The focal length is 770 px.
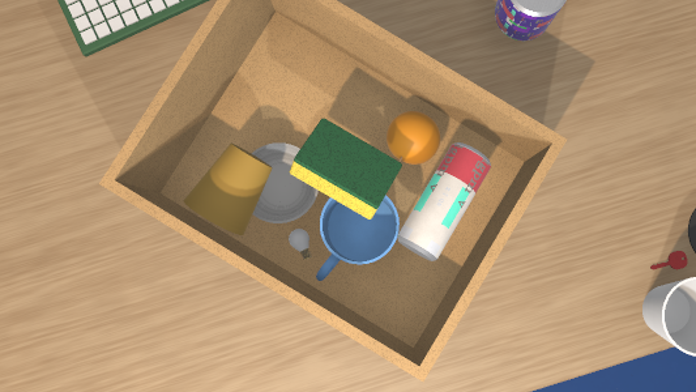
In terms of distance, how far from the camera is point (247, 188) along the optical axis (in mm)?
907

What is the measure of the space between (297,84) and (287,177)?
0.397ft

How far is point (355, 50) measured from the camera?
3.130 ft

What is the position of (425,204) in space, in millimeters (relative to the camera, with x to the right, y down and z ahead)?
(88, 10, 874)

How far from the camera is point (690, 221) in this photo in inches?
38.14

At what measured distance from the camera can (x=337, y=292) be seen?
984 mm

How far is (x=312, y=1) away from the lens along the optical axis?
0.86 metres

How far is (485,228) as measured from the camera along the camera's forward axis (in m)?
0.98

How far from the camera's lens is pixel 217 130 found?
100.7 centimetres

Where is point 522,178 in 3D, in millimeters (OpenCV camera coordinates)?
(205, -21, 894)

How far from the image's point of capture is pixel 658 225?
974 mm

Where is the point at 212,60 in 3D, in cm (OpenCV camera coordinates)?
(-15.5, -15.5, 90.3)

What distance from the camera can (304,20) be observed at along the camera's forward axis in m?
0.96
